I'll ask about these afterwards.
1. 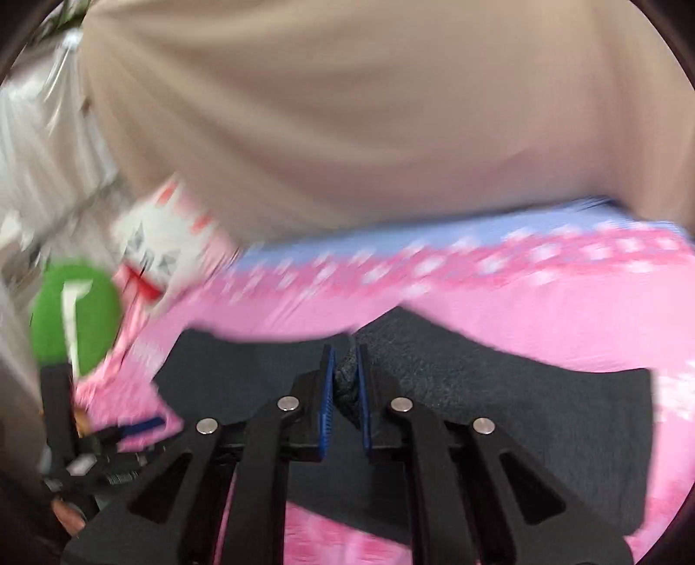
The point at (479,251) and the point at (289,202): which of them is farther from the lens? the point at (289,202)
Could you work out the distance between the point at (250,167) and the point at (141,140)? around 0.459 m
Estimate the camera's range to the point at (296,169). around 0.509 m
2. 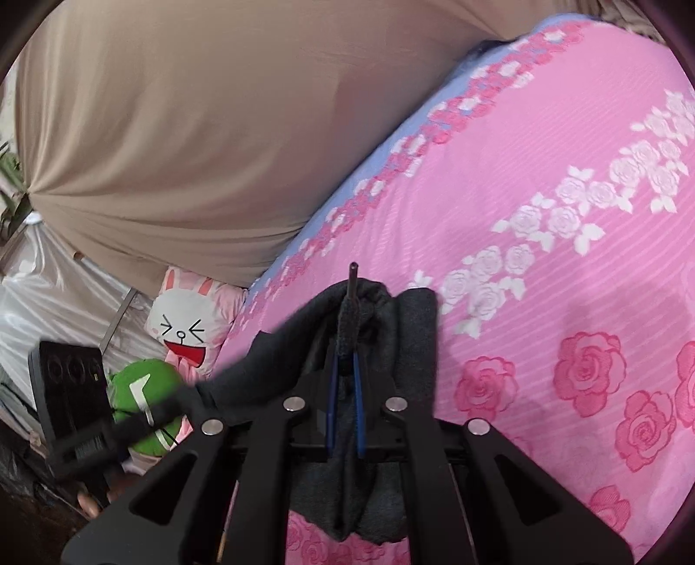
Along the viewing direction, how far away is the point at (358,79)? around 0.338 m
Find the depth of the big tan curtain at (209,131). around 0.391 m
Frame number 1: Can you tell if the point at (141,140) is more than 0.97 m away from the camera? no
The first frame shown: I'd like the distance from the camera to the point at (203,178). around 0.628 m
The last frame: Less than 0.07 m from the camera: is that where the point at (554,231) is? no
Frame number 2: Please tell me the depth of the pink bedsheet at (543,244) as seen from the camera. around 0.128 m
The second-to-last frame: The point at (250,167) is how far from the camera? around 0.543 m
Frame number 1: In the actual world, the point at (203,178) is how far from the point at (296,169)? around 0.324 m
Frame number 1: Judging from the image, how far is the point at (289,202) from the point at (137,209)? around 0.509 m
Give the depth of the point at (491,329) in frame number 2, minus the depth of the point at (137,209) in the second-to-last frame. -0.475 m
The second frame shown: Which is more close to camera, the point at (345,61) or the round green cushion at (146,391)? the point at (345,61)
